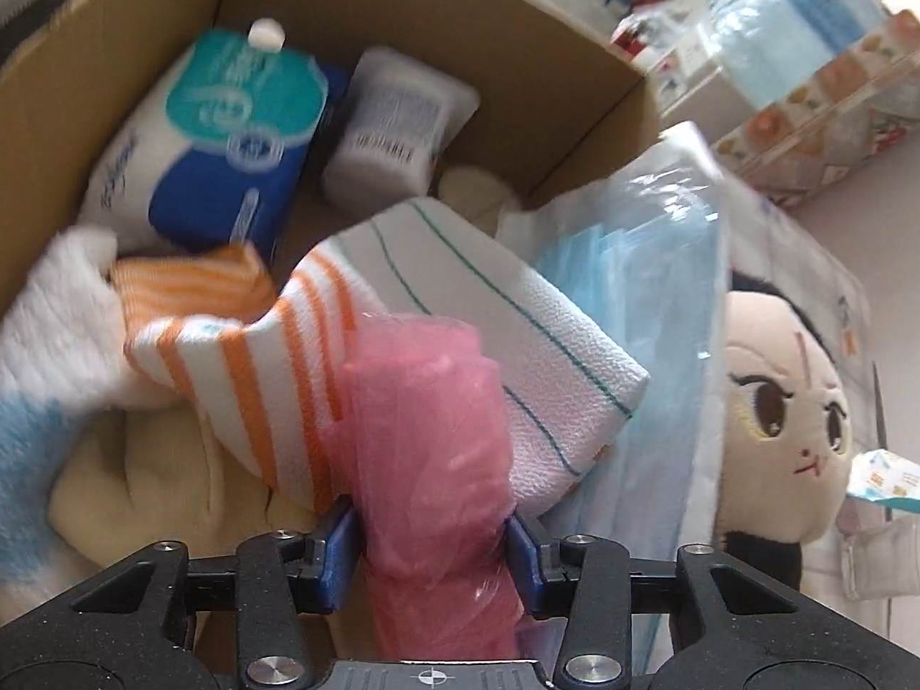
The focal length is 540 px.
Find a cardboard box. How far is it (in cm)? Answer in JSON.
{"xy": [39, 131], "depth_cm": 10.6}
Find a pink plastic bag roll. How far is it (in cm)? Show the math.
Pixel: (434, 447)
Edge pixels: (349, 492), (510, 483)
Span in pixels = sqrt((510 - 349)^2 + (492 - 483)^2) = 161 px
Real span ≈ 3.9 cm
Depth = focal length * real span / span in pixels = 540 * 3.9 / 161 = 13.1 cm
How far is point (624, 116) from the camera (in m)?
0.23
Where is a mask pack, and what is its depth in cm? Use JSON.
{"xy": [649, 318], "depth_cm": 16.3}
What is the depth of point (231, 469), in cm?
14.7
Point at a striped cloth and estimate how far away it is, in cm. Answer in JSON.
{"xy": [457, 280], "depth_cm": 15.7}
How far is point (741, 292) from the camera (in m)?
0.21
